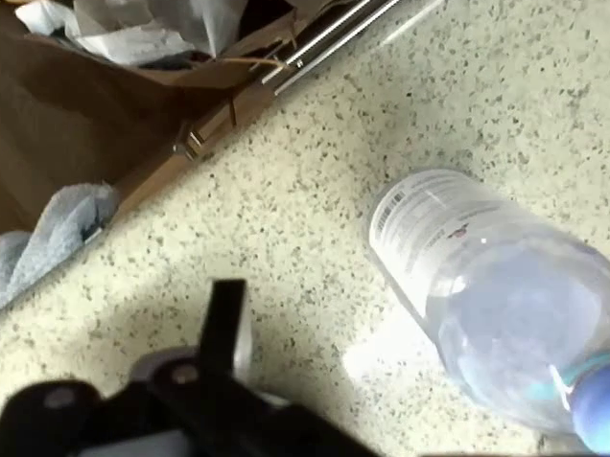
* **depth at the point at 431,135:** 44.1 cm
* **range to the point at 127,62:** 74.1 cm
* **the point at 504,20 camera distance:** 42.8 cm
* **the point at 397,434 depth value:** 49.6 cm
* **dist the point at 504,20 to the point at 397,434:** 28.7 cm
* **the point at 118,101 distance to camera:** 123.2 cm
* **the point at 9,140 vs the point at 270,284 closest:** the point at 270,284
